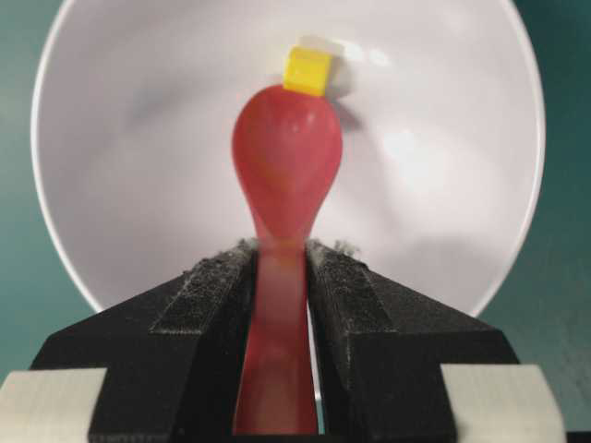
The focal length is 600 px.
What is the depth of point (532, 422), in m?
0.07
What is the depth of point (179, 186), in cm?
22.8
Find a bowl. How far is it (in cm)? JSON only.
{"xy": [146, 82], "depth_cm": 21.6}
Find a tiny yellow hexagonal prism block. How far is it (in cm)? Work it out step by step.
Position in the image: (308, 65)
Edge pixels: (302, 93), (312, 49)
Size in pixels = sqrt((312 - 302)**2 + (93 - 49)**2) = 45 px
Physical size ~ 1.6 cm
Depth = focal length * physical size / size in pixels = 600 * 1.6 / 45 = 21.3 cm
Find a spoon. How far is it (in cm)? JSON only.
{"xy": [286, 140], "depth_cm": 17.9}
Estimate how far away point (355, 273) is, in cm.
11.8
